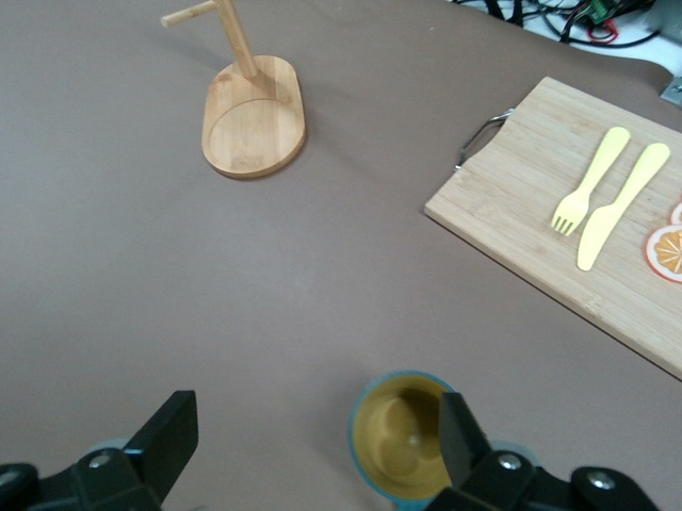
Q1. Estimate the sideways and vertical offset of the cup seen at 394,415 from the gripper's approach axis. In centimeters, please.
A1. Right: 4.7 centimeters, down: 6.3 centimeters

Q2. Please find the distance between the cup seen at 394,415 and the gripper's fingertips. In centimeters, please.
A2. Around 15.4 centimeters

